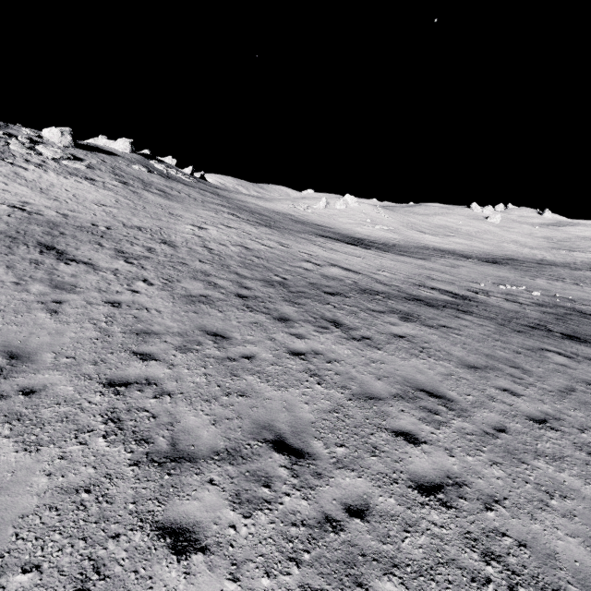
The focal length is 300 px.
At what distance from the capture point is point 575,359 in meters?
10.7

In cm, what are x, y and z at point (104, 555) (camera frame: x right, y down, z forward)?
(-208, 284, 323)

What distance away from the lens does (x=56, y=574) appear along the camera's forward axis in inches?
119

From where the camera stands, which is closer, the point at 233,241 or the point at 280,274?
the point at 280,274

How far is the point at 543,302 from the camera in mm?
18953

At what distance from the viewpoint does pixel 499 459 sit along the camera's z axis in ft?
18.0

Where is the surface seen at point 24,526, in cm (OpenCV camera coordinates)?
(-308, 263, 336)

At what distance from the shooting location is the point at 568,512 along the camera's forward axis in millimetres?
4641

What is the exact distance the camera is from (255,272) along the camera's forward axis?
14281 millimetres

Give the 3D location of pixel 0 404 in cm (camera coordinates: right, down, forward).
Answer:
(-488, 179, 489)

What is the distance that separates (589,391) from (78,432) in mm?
12490

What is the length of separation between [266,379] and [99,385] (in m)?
3.25

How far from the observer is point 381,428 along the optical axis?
18.8 feet

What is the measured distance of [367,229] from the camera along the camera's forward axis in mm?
53281

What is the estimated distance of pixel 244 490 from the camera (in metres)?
4.16

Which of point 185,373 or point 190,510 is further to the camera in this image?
point 185,373

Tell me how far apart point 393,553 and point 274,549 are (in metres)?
1.50

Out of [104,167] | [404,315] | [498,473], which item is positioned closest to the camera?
[498,473]

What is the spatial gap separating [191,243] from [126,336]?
11.1 m

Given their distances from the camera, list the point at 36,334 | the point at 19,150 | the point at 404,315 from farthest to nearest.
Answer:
1. the point at 19,150
2. the point at 404,315
3. the point at 36,334

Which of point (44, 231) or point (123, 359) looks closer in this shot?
point (123, 359)

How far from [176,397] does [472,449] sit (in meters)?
5.72

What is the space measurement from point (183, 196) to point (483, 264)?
118ft
